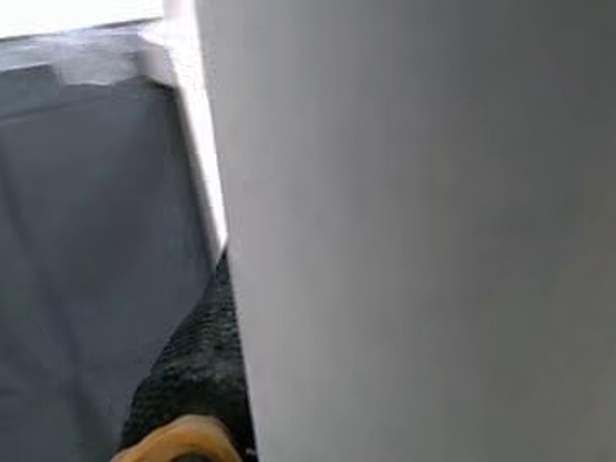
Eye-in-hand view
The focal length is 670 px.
Which object has the greater depth, pixel x=192, y=357 or pixel x=405, y=161?

Pixel x=192, y=357.

How far does the camera sit from pixel x=136, y=425? (in inches) Roughly is fine.

3 inches.

Judging from the image, how far is pixel x=505, y=30 from pixel x=267, y=194? (in inches) Roughly is fine.

1 inch.

What distance separates pixel x=136, y=425 from pixel x=359, y=33? (in inches) Roughly is fine.

2 inches.

Guess how far pixel x=472, y=431 is from the lens. (in inches) Roughly is fine.

2 inches.

